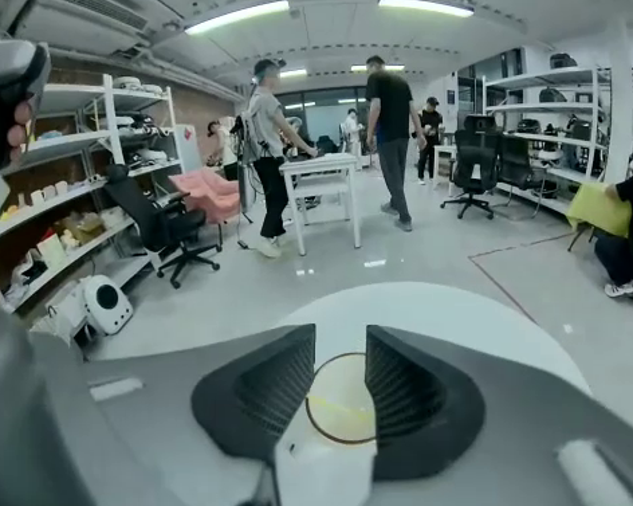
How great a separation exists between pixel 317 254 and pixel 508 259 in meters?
1.631

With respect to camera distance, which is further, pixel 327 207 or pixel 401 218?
pixel 327 207

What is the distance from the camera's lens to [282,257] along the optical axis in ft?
6.062

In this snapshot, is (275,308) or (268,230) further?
(268,230)

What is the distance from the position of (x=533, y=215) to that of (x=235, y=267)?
3.408 m

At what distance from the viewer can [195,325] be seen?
128.6 cm

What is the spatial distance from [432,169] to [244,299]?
147.05 inches

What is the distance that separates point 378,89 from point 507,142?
1.562 m

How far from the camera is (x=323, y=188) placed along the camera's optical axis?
1.541m

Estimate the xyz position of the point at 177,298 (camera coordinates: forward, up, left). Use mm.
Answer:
(1544, -390, 1144)

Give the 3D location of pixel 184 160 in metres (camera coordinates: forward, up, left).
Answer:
(2.485, 1.243, 1.904)

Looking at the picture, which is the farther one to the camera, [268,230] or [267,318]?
[268,230]

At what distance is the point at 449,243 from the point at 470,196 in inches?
37.46

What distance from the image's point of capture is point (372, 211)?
2427 mm

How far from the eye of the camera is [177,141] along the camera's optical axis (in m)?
2.243

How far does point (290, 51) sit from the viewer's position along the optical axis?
2889 millimetres

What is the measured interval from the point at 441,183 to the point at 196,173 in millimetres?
4012

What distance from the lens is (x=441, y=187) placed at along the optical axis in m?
2.935

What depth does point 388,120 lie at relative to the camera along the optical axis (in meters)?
1.510

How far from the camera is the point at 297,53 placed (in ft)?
9.647

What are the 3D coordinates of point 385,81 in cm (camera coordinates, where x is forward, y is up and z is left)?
(136.5, 153.0, -57.7)

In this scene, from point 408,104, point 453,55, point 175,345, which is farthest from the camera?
point 453,55

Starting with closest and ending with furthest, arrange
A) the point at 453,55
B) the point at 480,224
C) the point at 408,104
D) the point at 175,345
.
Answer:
1. the point at 175,345
2. the point at 408,104
3. the point at 480,224
4. the point at 453,55
